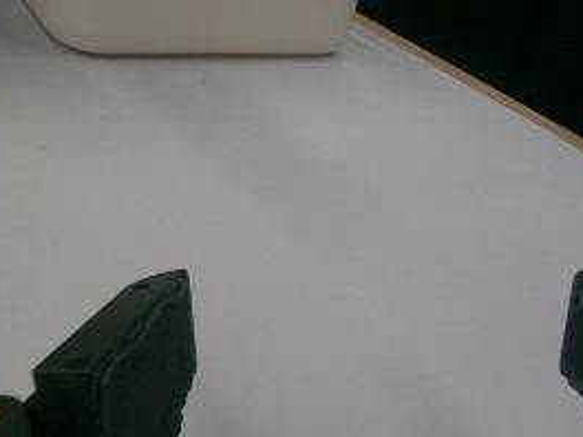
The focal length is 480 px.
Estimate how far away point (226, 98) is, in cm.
31.8
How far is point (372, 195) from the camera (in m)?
0.272
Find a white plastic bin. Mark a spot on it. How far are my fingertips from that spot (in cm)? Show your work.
Where the fingertips would meet: pixel (374, 292), depth: about 11.2 cm
White plastic bin: pixel (102, 27), depth: about 30.3 cm
Forward = object depth - fingertip depth = 30.3 - 11.2 = 19.1 cm
Right of the fingertips: about -15.8 cm
Down from the fingertips: about -15.7 cm
Distance = sqrt(forward^2 + right^2 + down^2) = sqrt(19.1^2 + (-15.8)^2 + (-15.7)^2) = 29.3 cm
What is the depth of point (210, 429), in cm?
14.8
